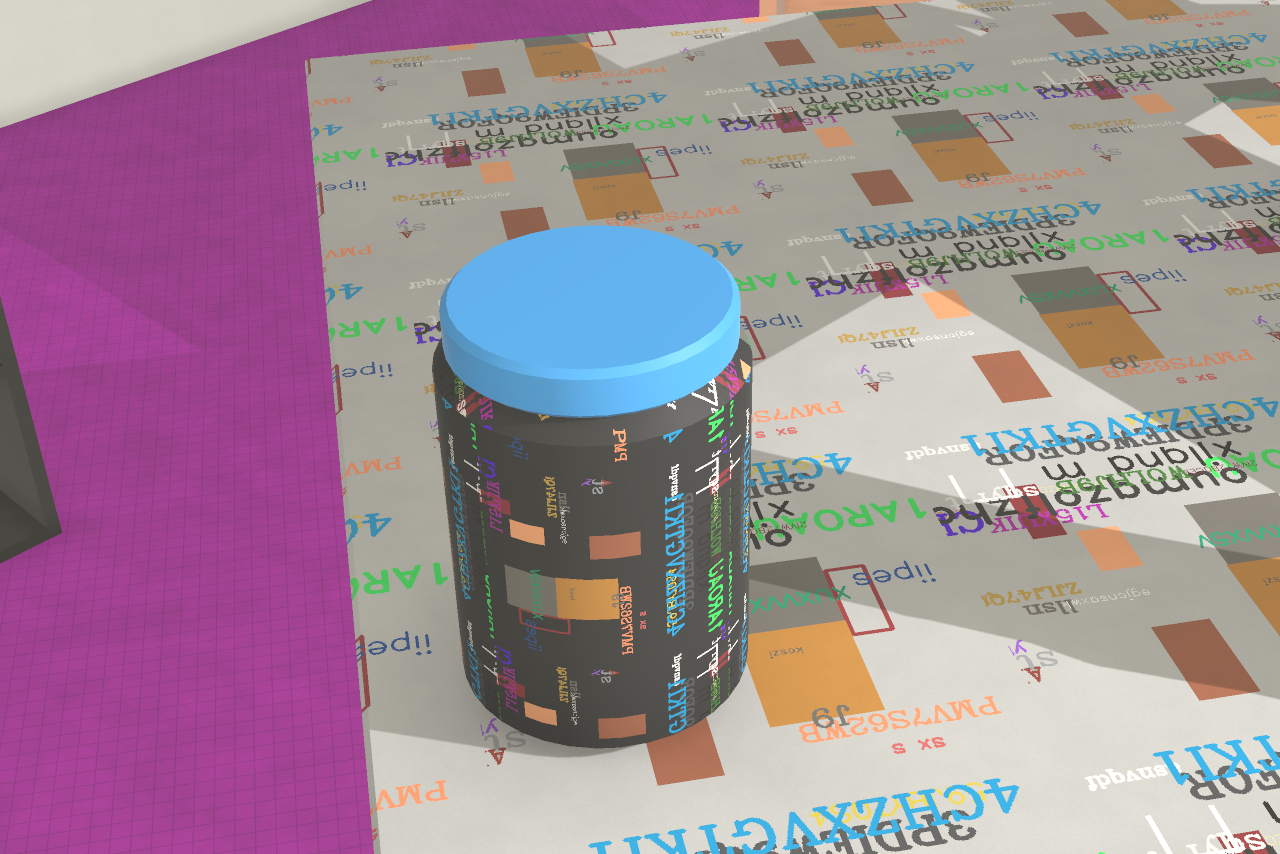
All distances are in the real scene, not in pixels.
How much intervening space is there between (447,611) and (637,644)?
103mm

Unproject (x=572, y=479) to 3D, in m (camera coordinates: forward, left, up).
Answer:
(0.458, 0.018, -0.014)

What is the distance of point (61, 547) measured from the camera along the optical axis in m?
2.094

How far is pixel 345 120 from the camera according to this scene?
35.25 inches

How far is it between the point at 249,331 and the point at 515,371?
83.42 inches

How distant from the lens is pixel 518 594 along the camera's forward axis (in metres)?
0.487

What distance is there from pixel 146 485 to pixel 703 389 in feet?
6.051

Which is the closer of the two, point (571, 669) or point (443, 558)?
point (571, 669)

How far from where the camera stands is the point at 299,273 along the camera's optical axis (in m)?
2.635

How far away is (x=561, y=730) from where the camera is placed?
0.511 meters

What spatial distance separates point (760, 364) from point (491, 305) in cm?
23.8

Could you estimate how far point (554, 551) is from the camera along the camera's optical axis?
473 mm

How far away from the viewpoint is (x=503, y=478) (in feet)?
1.529

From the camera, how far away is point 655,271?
0.486m

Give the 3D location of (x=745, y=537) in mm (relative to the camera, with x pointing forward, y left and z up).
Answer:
(509, -31, -32)

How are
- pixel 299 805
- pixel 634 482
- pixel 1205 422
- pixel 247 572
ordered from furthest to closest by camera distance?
pixel 247 572 → pixel 299 805 → pixel 1205 422 → pixel 634 482

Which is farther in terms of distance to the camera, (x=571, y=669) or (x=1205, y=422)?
(x=1205, y=422)
